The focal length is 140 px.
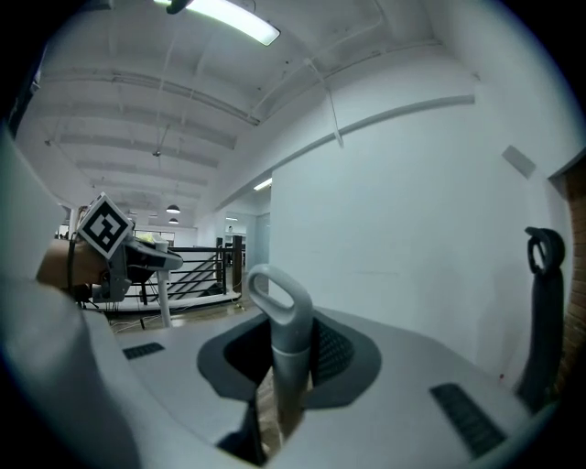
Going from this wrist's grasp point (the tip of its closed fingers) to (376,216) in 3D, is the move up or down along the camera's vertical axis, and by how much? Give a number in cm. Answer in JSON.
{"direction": "up", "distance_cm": 18.7}

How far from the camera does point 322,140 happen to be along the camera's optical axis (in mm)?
1201

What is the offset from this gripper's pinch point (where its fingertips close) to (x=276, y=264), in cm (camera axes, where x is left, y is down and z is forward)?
(19.7, 29.0, 150.9)

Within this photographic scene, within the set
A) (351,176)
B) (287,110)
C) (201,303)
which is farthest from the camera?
(201,303)

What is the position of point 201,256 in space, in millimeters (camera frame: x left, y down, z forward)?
(2381, 531, 3166)

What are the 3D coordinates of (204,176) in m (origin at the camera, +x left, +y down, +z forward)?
(3.446, -2.282, 4.545)

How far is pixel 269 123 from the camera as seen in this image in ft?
6.240

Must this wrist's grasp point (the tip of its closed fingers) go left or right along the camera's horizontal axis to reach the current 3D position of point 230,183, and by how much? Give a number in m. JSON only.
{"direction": "left", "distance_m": 1.424}

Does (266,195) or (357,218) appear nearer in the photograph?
(357,218)

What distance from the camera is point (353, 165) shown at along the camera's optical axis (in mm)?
1015

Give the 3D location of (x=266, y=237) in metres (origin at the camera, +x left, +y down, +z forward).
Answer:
(1.029, 0.085, 5.156)

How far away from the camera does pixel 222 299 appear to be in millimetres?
2252

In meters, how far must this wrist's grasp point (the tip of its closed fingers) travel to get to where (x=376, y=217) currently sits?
0.998

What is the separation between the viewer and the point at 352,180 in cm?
101.9

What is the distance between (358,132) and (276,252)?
150.4 cm

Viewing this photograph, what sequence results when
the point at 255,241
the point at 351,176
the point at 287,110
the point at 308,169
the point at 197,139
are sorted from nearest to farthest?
the point at 351,176 → the point at 308,169 → the point at 287,110 → the point at 197,139 → the point at 255,241

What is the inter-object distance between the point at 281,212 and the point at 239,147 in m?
2.296

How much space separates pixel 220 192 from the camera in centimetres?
336.9

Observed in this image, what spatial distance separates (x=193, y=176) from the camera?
14.471 feet

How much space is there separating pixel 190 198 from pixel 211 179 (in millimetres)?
2151

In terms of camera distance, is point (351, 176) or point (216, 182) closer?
point (351, 176)

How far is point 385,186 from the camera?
843mm

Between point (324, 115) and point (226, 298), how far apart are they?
3.112 meters

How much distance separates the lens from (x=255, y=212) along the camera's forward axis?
18.118 ft

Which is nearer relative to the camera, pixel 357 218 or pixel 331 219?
pixel 357 218

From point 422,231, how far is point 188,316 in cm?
281.6

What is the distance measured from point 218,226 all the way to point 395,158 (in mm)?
5147
